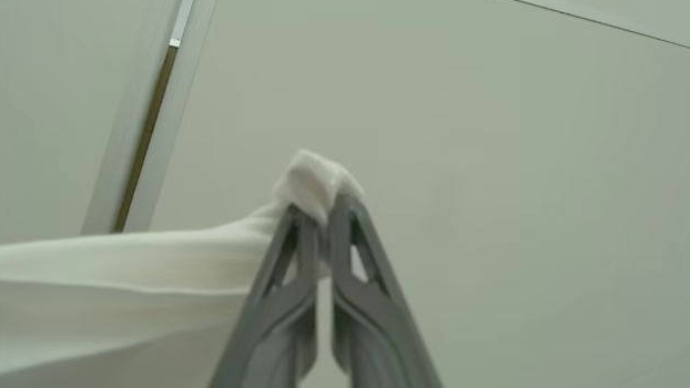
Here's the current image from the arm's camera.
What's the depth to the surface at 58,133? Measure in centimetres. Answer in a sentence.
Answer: The surface at 58,133 appears at a camera distance of 71 centimetres.
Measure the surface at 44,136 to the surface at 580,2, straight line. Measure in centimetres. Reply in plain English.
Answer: Straight-line distance, the surface at 44,136 to the surface at 580,2: 81 centimetres.
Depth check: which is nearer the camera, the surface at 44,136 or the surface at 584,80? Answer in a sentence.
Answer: Between the surface at 44,136 and the surface at 584,80, the one closer to the camera is the surface at 44,136.
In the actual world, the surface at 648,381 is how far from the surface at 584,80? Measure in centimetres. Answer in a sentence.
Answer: The distance separating the surface at 648,381 and the surface at 584,80 is roughly 44 centimetres.
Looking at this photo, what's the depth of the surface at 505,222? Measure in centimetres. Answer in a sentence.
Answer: From the viewpoint of this photo, the surface at 505,222 is 79 centimetres away.
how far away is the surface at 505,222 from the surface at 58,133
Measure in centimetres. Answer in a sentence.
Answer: The actual distance between the surface at 58,133 and the surface at 505,222 is close to 63 centimetres.
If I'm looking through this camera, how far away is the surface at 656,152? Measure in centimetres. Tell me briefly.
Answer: The depth of the surface at 656,152 is 85 centimetres.
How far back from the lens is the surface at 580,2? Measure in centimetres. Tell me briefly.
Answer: The depth at the surface at 580,2 is 86 centimetres.
